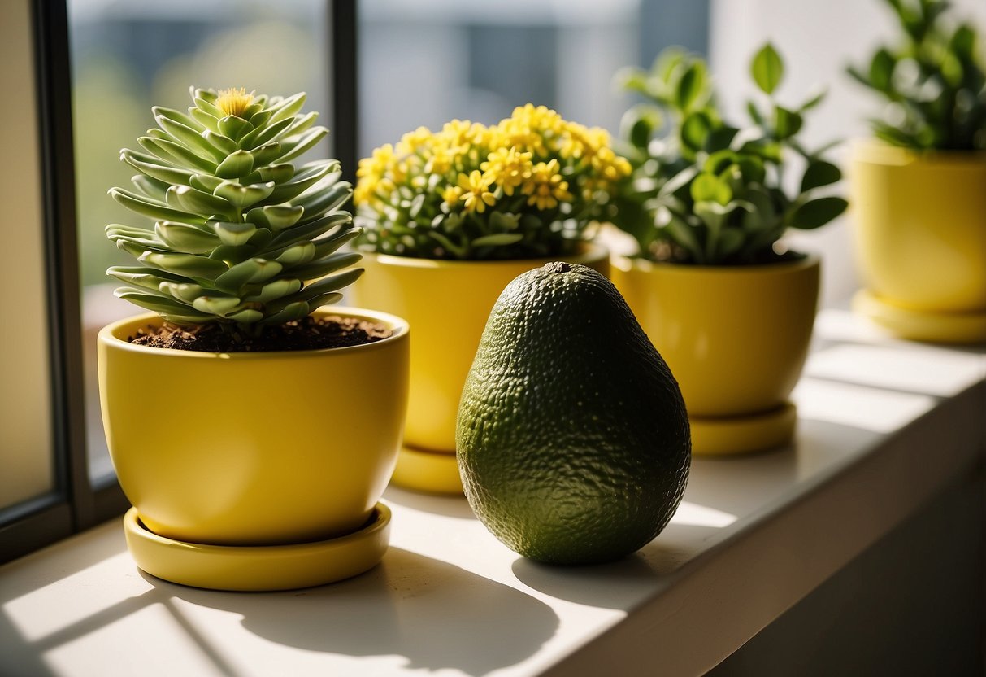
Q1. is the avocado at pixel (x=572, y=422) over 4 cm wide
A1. Yes

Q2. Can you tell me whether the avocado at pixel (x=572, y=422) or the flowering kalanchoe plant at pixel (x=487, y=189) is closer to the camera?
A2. It's the avocado.

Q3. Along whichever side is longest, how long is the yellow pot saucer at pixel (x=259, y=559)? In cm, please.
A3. 9.3 cm end to end.

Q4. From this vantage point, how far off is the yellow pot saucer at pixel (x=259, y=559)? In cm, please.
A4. The camera is 58.9 cm from the yellow pot saucer at pixel (x=259, y=559).

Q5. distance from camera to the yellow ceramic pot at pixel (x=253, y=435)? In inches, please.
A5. It's roughly 22.5 in from the lens.

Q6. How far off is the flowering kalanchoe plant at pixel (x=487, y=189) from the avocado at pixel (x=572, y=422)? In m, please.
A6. Straight line: 0.141 m.

